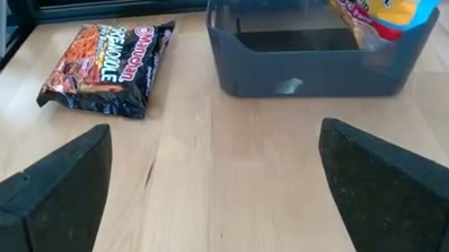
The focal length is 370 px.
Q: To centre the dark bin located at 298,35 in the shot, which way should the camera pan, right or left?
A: right
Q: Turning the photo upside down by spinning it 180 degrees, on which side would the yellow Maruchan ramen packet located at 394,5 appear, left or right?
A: left
